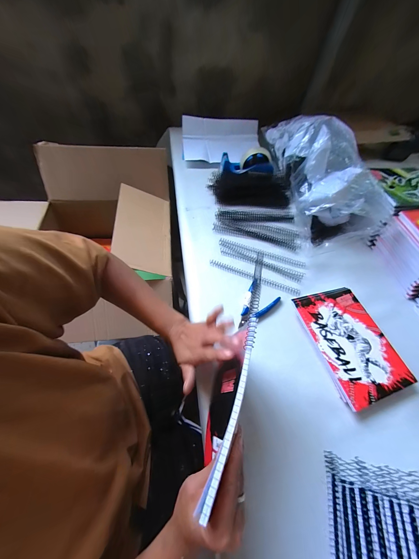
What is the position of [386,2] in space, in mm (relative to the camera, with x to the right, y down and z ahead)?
(593, -926, 709)

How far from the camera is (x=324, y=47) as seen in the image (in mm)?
790

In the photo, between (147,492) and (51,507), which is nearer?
(51,507)

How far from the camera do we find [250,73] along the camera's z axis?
2.734ft

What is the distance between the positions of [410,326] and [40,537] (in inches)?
25.97

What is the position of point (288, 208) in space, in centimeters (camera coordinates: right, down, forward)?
(23.5, -21.2, 62.9)

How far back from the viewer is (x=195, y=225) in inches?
22.70

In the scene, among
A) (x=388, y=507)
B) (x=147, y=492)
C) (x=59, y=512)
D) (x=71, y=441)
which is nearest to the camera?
(x=59, y=512)

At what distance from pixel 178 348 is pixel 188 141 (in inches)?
30.04

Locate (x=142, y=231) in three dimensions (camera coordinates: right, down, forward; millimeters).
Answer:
(-215, -154, 681)

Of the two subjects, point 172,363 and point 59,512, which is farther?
point 172,363

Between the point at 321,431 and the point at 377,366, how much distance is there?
0.160 m

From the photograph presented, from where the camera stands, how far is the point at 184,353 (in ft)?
1.086

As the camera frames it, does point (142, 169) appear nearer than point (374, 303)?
No

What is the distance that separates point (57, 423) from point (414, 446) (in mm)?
514

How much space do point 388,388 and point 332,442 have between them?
0.143 meters

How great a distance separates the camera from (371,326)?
433 mm

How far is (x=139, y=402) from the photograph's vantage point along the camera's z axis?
42.6 cm

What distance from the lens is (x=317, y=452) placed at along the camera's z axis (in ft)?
1.088

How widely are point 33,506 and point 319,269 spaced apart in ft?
1.887

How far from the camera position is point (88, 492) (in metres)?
0.220

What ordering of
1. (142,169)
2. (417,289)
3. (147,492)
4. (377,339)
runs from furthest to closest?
(142,169), (417,289), (377,339), (147,492)

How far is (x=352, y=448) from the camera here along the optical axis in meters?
0.334
